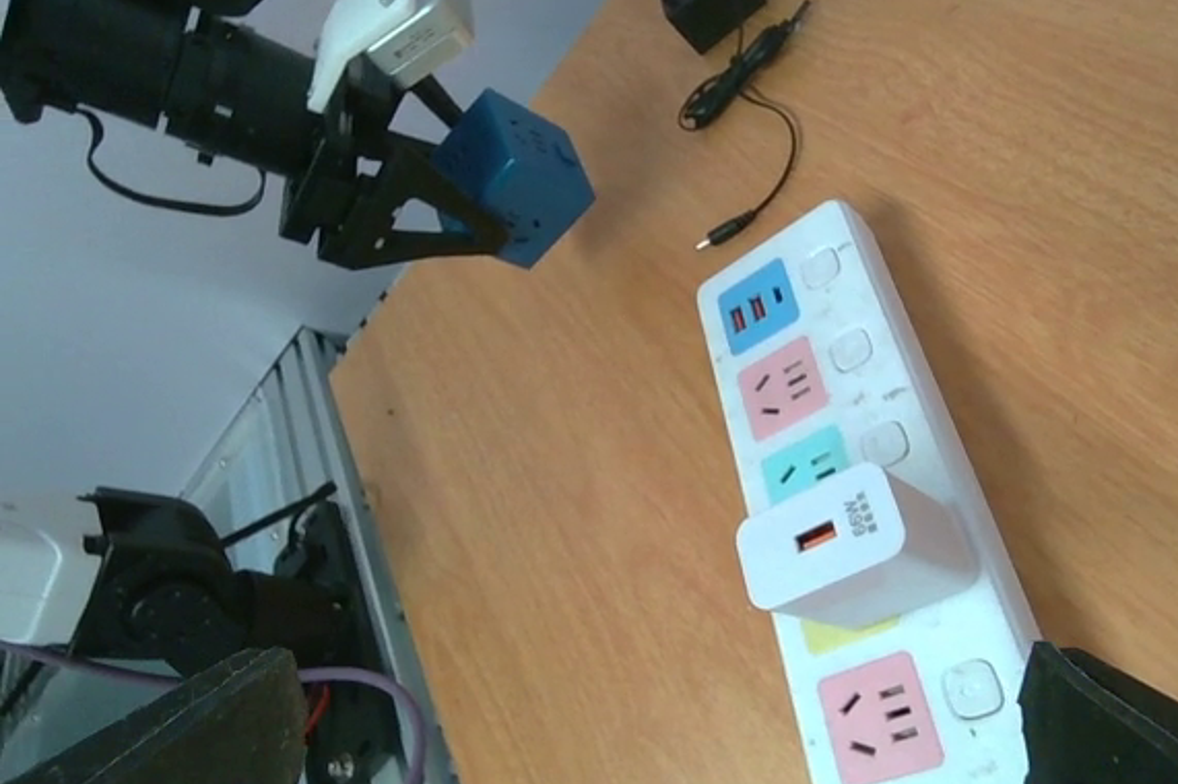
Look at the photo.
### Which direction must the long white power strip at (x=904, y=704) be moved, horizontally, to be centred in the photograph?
left

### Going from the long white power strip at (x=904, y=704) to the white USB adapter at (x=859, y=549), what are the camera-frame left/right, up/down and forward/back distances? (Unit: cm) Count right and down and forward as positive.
(-2.1, -5.2, -2.9)

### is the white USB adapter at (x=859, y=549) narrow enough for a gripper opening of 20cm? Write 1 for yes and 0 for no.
1

